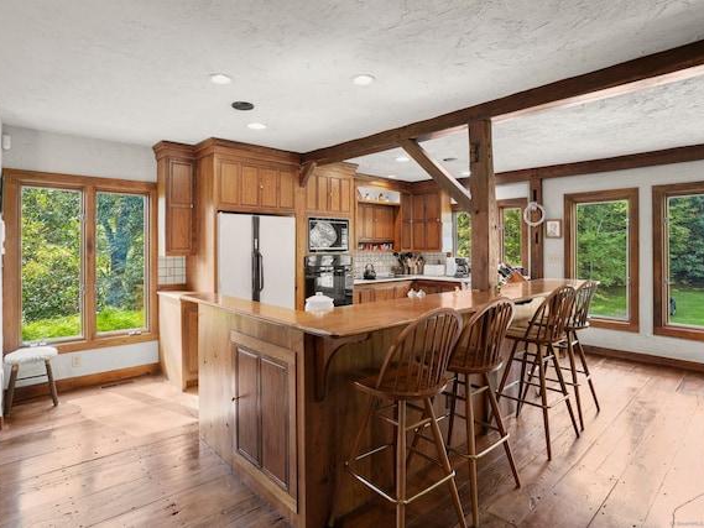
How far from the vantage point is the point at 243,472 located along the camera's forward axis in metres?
2.51

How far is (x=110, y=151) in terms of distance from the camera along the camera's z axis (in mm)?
4377

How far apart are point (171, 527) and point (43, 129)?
3774 mm

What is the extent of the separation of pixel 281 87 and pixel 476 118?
1539 mm

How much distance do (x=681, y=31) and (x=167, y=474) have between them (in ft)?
12.6

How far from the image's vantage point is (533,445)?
2998 mm

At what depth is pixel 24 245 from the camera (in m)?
3.99

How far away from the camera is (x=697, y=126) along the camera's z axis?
4.08 metres

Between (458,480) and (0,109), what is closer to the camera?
(458,480)

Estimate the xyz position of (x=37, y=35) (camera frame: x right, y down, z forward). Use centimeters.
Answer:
(-168, -122, 221)

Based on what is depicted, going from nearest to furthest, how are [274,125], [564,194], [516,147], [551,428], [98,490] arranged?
[98,490], [551,428], [274,125], [516,147], [564,194]

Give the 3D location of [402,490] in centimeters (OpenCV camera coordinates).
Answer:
(22, 99, 186)

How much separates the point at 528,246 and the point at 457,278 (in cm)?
111

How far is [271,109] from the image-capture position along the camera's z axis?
11.3ft

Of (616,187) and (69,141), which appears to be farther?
(616,187)

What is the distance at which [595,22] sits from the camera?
2.20 metres

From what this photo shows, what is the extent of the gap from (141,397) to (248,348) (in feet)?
7.19

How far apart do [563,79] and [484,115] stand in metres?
0.58

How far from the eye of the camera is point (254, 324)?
2.38 meters

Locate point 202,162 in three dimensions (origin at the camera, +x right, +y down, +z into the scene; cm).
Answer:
(-162, -109, 453)

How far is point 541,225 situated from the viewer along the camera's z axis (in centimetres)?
603

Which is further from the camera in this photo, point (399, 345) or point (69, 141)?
point (69, 141)

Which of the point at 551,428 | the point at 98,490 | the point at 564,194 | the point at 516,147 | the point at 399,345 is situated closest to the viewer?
the point at 399,345
